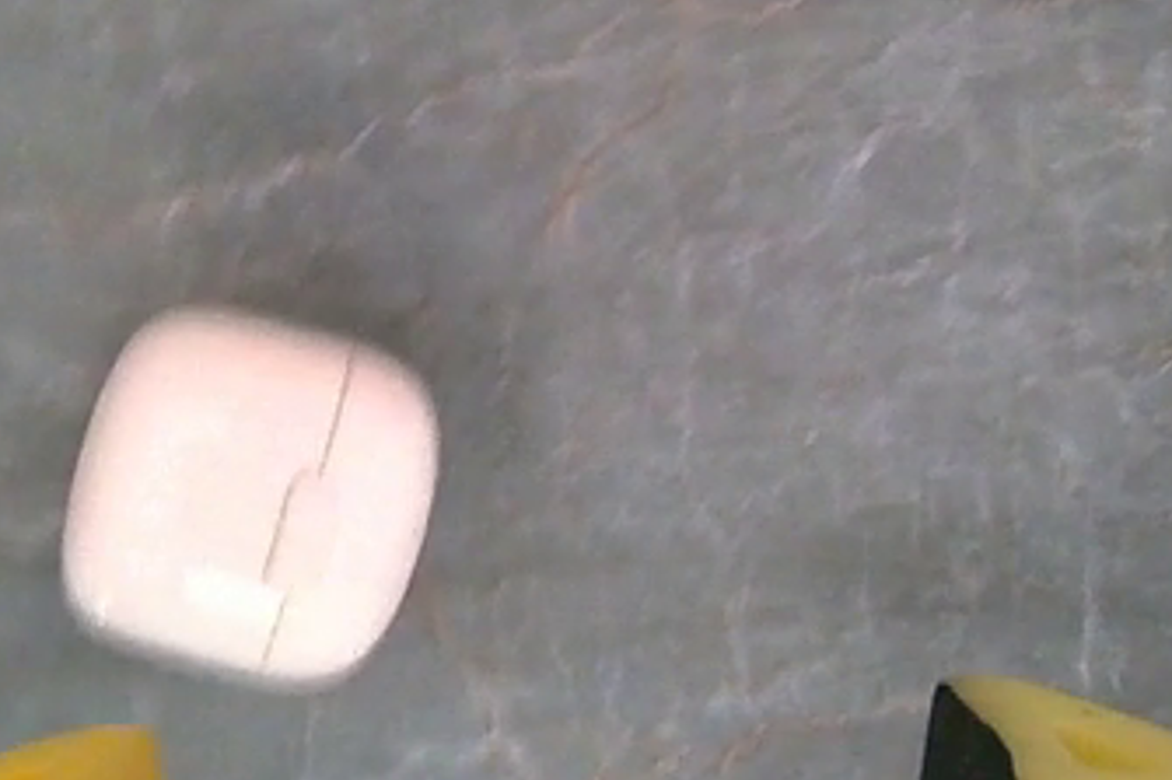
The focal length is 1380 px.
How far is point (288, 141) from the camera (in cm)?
19.1
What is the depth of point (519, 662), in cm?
20.2
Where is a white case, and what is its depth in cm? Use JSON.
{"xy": [253, 498], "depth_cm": 17.2}
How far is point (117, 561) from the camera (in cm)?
17.2
